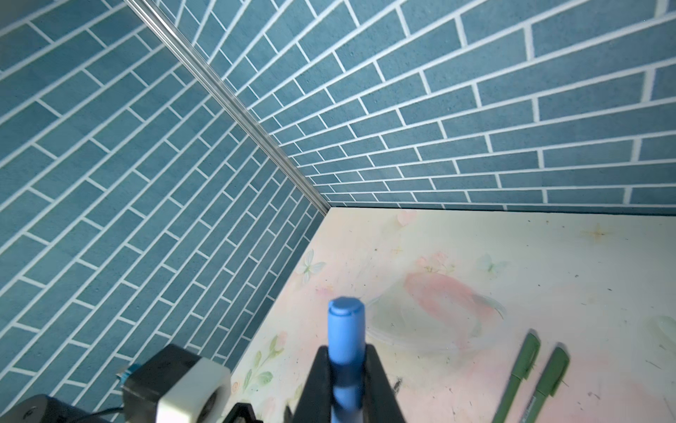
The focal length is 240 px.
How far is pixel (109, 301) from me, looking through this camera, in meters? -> 0.506 m.
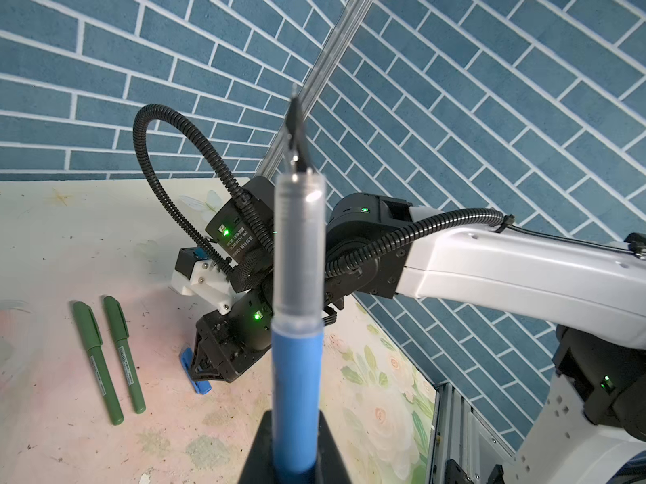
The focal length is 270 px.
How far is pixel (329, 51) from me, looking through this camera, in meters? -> 0.665 m.
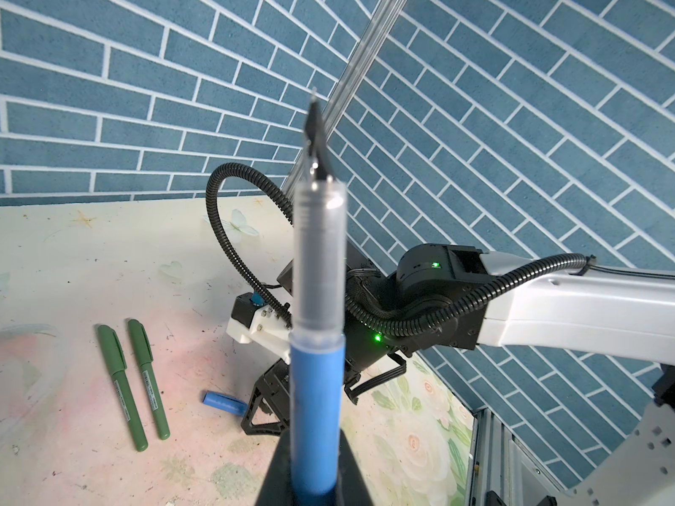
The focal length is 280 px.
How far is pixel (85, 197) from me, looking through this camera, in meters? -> 0.407 m.
